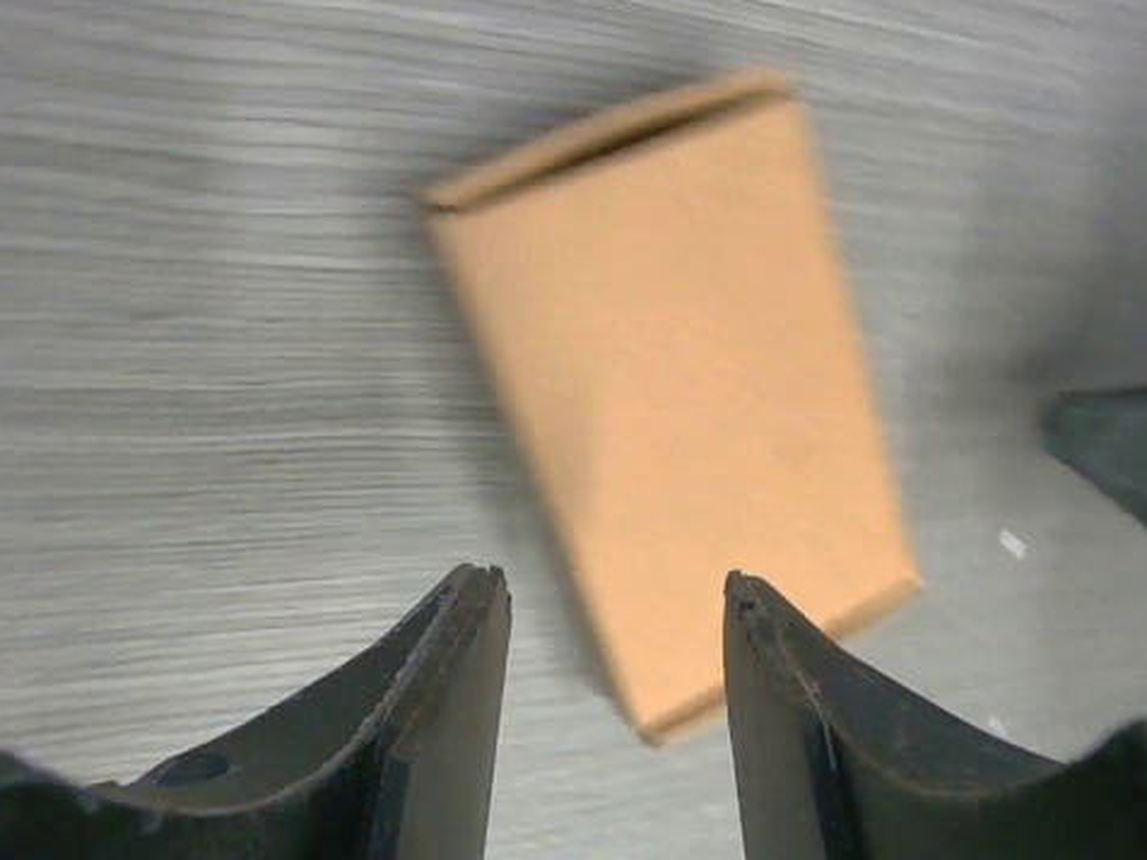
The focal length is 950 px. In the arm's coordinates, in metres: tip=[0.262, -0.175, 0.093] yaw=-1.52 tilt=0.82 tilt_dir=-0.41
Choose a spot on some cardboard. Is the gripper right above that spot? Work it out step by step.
Cardboard: pixel (644, 263)
Spot straight below the gripper: (468, 508)
Offset right in the picture ≈ 0.029 m
Offset up in the picture ≈ 0.055 m
Picture right, in the arm's axes = (cos(yaw), sin(yaw)) = (cos(-1.52), sin(-1.52)) = (0.051, -0.999)
Picture up, in the arm's axes = (-sin(yaw), cos(yaw)) = (0.999, 0.051)
Move = offset right * picture right + offset up * picture up = 0.029 * (0.051, -0.999) + 0.055 * (0.999, 0.051) = (0.056, -0.026) m
Target = tip + move = (0.262, -0.175) + (0.056, -0.026) = (0.318, -0.201) m
Distance to move = sqrt(0.056^2 + (-0.026)^2) = 0.062 m
Lined up (within 0.02 m)? 0.062 >= 0.02, so no
